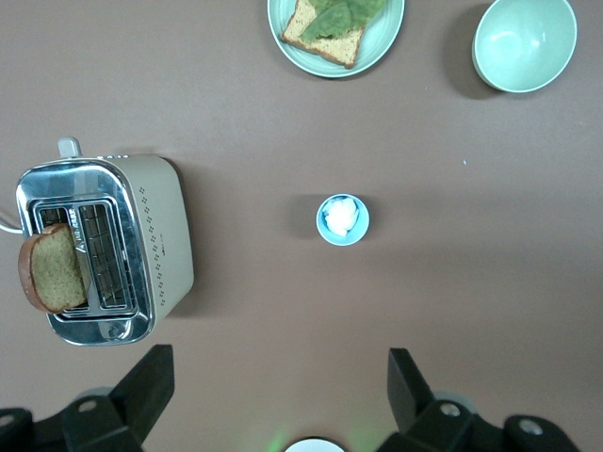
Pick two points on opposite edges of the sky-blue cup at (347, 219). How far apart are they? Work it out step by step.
True span ≈ 8.1 cm
Edges: (317, 219), (368, 219)
Span in pixels = 368 - 317 = 51 px
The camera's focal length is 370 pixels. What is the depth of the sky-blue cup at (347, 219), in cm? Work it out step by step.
Depth = focal length × true span / span in pixels = 370 × 8.1 / 51 = 58.8 cm
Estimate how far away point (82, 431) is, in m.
0.10
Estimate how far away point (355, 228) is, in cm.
57.9
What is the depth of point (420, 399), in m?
0.11
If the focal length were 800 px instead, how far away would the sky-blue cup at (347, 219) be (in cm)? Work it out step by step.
Depth = focal length × true span / span in pixels = 800 × 8.1 / 51 = 127.1 cm
